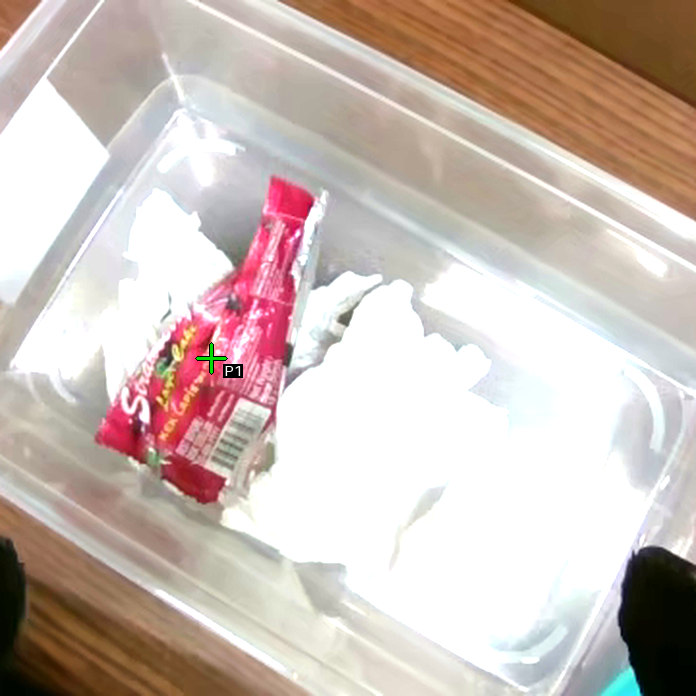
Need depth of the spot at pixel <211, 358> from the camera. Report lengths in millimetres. 267
